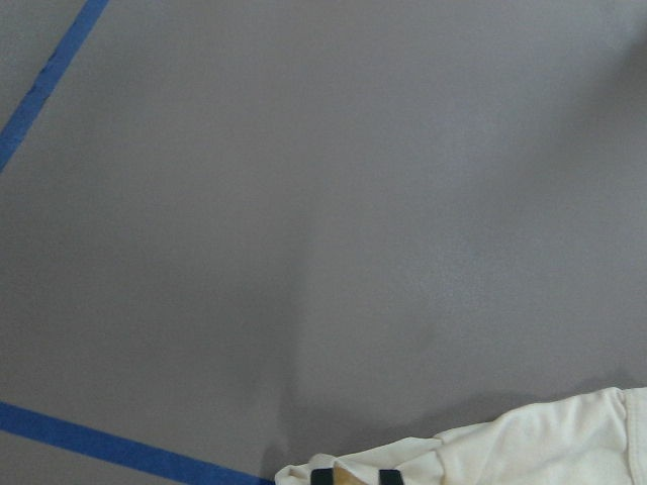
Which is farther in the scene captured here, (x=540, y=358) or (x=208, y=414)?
(x=540, y=358)

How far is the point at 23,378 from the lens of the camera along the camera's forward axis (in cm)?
19.3

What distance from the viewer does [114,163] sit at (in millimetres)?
231

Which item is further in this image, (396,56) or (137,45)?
(396,56)

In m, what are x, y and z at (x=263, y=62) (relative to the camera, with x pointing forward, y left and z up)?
(0.270, 0.035, 0.105)

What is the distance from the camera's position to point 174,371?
20.7 cm

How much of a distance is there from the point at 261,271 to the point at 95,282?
0.245 ft

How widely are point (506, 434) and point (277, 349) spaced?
4.72 inches

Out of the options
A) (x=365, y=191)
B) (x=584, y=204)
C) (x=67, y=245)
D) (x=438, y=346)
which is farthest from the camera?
(x=584, y=204)

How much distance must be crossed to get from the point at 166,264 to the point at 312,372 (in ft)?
0.281

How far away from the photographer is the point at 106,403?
197 mm

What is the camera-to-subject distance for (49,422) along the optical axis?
19.0cm

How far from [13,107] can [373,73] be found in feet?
0.637

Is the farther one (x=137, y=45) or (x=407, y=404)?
(x=137, y=45)

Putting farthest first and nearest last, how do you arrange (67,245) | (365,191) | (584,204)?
(584,204), (365,191), (67,245)

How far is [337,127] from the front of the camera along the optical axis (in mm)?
268

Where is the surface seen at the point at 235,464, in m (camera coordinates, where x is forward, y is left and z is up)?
(0.201, 0.038, -0.094)

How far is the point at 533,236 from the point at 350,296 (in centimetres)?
11.9

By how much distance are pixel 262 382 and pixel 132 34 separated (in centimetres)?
19.8

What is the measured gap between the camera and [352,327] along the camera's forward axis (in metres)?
0.232

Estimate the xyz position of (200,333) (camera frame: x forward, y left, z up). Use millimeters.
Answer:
(215, 56, -41)

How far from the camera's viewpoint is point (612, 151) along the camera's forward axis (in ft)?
1.023

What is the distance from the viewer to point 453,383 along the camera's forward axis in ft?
0.768
